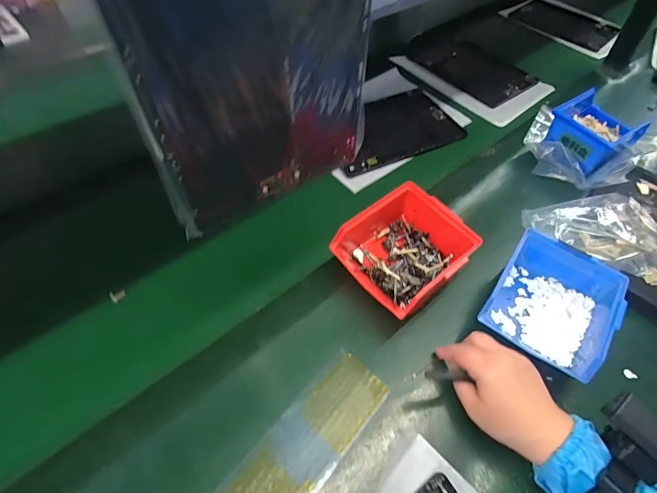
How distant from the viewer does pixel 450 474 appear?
339 mm

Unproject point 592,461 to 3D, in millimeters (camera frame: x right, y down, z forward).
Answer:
(212, 172, 288)

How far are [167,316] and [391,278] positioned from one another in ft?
0.879

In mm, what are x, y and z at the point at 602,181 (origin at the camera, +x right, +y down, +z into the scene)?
(407, -97, 532)

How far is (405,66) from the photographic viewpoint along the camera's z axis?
76.0 cm

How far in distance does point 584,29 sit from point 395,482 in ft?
3.474

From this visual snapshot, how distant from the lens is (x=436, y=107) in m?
0.687

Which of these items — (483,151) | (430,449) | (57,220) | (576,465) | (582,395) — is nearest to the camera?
(576,465)

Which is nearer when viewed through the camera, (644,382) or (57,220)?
(644,382)

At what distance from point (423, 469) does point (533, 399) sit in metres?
0.116

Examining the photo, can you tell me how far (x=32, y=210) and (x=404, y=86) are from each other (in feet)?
2.262

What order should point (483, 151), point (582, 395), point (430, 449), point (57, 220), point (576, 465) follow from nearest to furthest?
1. point (576, 465)
2. point (430, 449)
3. point (582, 395)
4. point (483, 151)
5. point (57, 220)

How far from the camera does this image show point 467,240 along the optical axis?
0.439 metres

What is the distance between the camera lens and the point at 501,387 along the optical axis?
0.329 m

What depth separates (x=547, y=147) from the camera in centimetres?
55.4

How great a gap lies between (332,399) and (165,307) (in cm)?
22.9

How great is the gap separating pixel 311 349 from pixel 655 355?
0.390m

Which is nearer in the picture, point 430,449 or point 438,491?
point 438,491

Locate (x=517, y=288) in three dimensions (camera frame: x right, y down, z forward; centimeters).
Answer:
(23.7, 5.3, 45.7)

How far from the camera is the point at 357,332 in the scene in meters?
0.432

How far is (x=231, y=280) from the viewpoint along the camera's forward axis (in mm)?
510

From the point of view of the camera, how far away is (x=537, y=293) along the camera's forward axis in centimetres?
45.1

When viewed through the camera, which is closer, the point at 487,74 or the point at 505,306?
the point at 505,306
